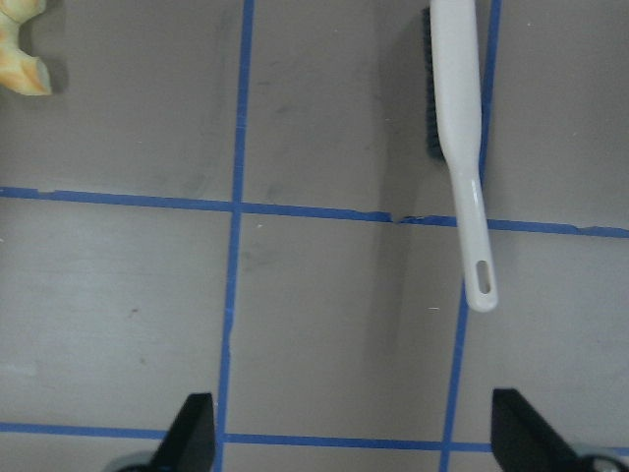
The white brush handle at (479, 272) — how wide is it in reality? 0.9 inches.
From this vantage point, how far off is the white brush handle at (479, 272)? 15.5 inches.
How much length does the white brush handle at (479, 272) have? 4.7 inches.
